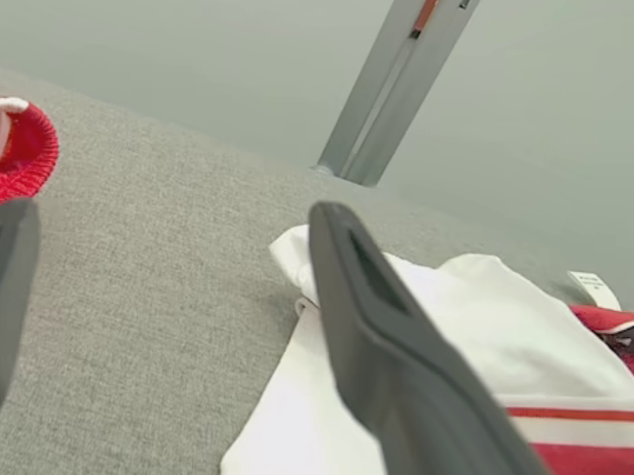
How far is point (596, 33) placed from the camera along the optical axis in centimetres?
78.7

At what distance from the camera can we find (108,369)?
26.7cm

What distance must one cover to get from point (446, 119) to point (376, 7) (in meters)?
0.157

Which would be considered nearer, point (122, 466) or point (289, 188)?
point (122, 466)

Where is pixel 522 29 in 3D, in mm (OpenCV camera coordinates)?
(215, -224, 778)

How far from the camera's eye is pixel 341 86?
31.60 inches

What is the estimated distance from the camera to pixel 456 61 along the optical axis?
0.791 metres

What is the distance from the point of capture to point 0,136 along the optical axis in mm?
264

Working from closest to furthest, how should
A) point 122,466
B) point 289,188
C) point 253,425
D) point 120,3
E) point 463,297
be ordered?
point 122,466, point 253,425, point 463,297, point 289,188, point 120,3

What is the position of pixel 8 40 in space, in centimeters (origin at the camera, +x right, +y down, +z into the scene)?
(-35.9, -23.4, 73.5)

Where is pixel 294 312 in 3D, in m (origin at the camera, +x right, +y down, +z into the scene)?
(-0.012, 0.037, 0.345)

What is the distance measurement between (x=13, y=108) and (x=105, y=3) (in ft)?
1.732

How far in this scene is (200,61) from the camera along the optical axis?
0.770 metres

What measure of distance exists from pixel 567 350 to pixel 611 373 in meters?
0.016

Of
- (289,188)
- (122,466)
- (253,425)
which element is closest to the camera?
(122,466)

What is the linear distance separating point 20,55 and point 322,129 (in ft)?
1.230

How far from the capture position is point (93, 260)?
31.3 cm

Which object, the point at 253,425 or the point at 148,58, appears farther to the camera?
the point at 148,58

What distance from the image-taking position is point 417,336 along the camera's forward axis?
86 millimetres

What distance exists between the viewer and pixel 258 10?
0.745m

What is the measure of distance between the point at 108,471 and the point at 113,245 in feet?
0.411

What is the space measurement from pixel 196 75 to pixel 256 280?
1.599 feet
